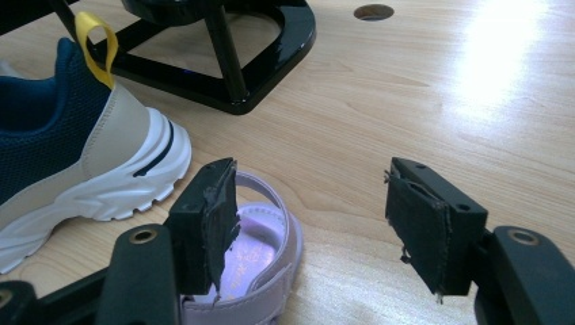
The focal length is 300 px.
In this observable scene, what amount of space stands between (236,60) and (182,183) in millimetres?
106

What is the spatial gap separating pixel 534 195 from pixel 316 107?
165 millimetres

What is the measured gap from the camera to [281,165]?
22.1 centimetres

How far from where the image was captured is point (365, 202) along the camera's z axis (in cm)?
19.2

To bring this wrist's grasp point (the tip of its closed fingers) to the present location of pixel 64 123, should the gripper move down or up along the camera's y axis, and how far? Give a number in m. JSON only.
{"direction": "up", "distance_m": 0.027}

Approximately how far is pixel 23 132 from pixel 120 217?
0.08 metres

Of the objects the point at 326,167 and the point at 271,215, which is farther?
the point at 326,167

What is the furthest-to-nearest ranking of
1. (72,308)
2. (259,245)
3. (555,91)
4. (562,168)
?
(555,91)
(562,168)
(259,245)
(72,308)

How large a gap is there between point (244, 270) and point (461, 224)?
0.385 feet

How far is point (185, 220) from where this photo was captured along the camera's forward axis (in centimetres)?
7.0

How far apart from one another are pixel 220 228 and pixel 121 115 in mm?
138

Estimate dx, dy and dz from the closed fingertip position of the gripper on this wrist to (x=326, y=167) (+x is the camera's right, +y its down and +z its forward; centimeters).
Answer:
(2.0, -0.3, 10.3)

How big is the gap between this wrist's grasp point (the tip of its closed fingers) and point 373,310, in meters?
0.09

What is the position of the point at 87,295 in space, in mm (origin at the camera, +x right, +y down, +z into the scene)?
(-43, 29, 62)

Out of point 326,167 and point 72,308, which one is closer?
point 72,308

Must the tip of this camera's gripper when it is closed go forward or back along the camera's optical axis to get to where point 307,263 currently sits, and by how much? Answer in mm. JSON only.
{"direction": "forward", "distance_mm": 59}

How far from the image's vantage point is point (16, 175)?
160 mm

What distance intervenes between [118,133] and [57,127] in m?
0.03

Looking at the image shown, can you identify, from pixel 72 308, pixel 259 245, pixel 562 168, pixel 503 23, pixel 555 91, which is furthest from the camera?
pixel 503 23

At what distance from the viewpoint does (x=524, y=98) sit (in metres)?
0.24

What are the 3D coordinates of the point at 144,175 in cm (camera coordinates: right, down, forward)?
(-9.5, 0.9, 19.6)

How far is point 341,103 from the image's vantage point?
260 millimetres

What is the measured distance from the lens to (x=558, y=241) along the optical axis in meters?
0.16

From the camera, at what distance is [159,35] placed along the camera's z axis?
0.40 meters

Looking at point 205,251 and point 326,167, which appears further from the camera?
point 326,167

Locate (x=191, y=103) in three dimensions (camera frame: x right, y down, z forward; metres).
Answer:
(-0.093, -0.057, 0.287)

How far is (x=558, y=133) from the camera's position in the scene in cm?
21.0
